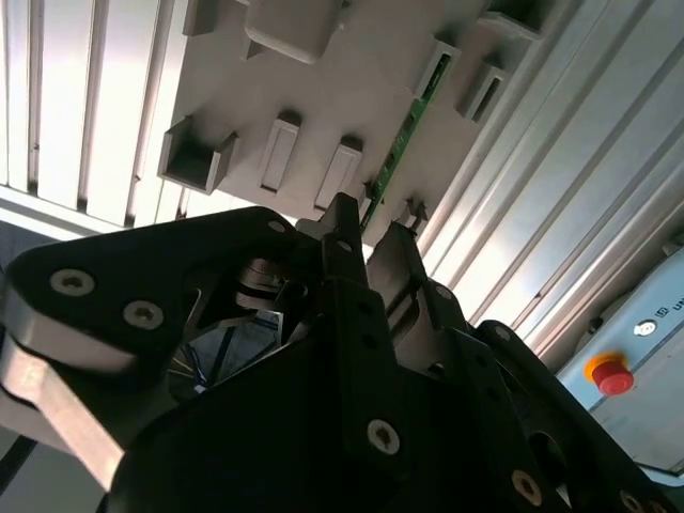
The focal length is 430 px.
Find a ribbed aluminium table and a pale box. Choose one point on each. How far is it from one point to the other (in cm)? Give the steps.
Ribbed aluminium table: at (64, 107), depth ~ 30.9 cm
Pale box: at (291, 21), depth ~ 14.6 cm
Offset in the image plane ~ 18.8 cm
Depth offset = 30.9 - 14.6 = 16.3 cm
Straight-line distance = sqrt(offset in the image plane**2 + depth offset**2) = sqrt(18.8**2 + 16.3**2) = 24.9 cm
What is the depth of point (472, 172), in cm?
32.2
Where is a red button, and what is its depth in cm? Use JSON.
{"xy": [611, 376], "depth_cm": 34.8}
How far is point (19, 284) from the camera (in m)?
0.067
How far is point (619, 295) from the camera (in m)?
0.374
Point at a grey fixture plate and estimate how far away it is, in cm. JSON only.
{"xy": [353, 96], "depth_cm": 29.0}
